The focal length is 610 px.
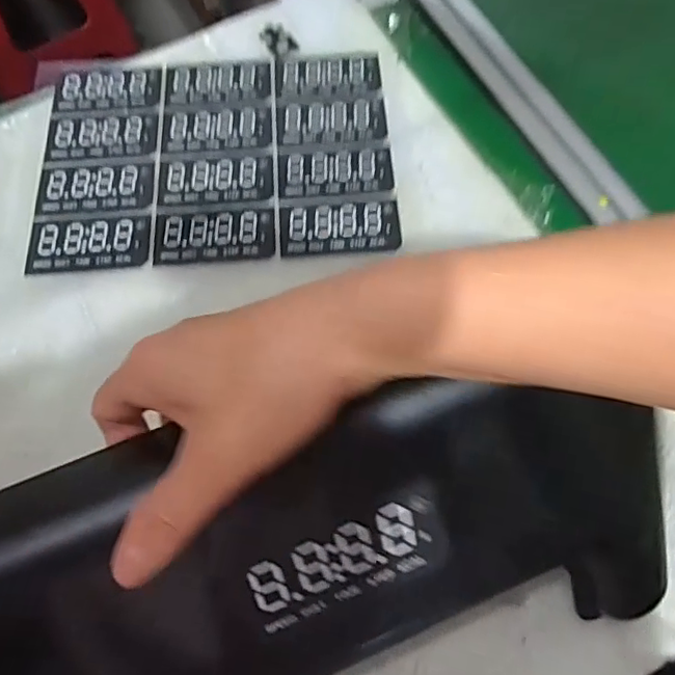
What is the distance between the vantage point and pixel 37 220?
0.468 meters

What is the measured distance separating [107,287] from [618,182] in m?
0.405

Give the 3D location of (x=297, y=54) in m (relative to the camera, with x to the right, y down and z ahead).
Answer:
(-0.036, -0.253, 0.541)

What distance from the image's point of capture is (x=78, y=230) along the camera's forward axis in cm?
46.6

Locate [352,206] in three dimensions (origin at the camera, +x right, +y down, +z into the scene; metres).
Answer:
(0.012, -0.102, 0.470)

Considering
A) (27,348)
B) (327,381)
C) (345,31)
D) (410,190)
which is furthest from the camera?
(345,31)

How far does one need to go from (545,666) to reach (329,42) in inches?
20.12

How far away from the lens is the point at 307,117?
51.0cm

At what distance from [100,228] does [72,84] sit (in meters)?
0.156

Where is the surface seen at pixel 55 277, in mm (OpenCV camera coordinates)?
(-211, -45, 453)

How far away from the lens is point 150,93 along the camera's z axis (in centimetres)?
52.3

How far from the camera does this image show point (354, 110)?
51.1cm

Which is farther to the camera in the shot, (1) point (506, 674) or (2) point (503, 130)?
(2) point (503, 130)

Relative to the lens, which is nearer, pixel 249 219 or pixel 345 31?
pixel 249 219

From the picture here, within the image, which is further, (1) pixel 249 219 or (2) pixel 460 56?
(2) pixel 460 56

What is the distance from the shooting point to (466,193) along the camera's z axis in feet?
1.558

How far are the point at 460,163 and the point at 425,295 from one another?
1.082 ft

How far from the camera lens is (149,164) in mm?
491

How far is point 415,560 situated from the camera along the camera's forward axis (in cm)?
26.5

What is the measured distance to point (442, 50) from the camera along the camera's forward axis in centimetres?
55.1

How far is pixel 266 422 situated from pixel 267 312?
0.038m

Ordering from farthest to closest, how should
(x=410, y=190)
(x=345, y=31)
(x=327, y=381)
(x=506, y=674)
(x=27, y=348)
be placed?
1. (x=345, y=31)
2. (x=410, y=190)
3. (x=27, y=348)
4. (x=506, y=674)
5. (x=327, y=381)

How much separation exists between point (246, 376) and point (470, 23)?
492 mm
